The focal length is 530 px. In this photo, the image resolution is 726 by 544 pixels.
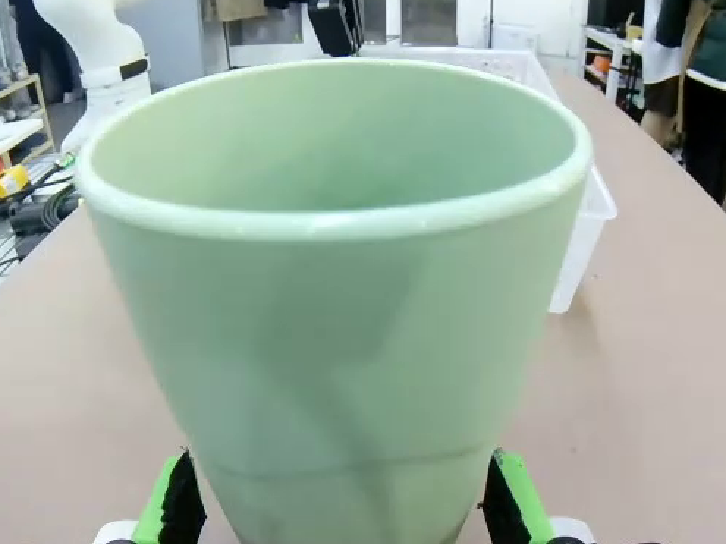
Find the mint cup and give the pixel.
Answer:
[339,307]

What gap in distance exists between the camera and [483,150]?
108 mm

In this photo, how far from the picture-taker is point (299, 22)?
3.623 metres

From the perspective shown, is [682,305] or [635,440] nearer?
[635,440]

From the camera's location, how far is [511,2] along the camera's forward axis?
10.800 ft

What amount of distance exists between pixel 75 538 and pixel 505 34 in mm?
3759

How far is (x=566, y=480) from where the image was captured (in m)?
0.201

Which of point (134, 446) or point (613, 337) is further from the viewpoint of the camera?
point (613, 337)

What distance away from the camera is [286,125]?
12.0cm

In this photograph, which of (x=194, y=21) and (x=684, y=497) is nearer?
(x=684, y=497)

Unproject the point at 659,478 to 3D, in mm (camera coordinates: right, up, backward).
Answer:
(132, -88, -197)

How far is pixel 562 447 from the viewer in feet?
0.708

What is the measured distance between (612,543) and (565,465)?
0.138 ft

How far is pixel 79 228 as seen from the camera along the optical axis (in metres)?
0.396

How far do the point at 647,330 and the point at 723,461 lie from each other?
9.7 cm

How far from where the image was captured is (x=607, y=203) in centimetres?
24.0

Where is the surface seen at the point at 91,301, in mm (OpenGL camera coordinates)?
(-173, -17, -310)
